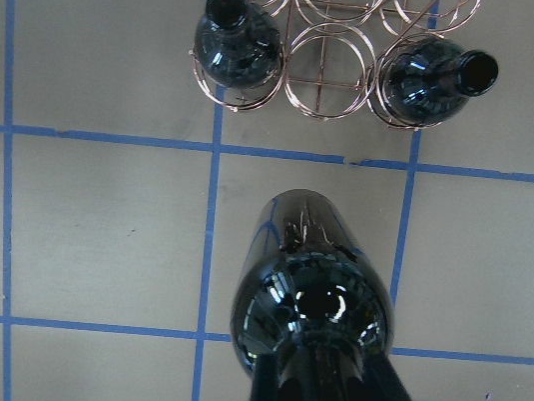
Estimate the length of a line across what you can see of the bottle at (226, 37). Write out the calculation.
Physical span ≈ 6.8 cm
Edges: (195, 37), (278, 37)
Apparent span = 278 − 195 = 83 px
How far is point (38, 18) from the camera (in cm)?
52.1
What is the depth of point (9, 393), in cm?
59.9
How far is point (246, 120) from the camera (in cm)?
54.7
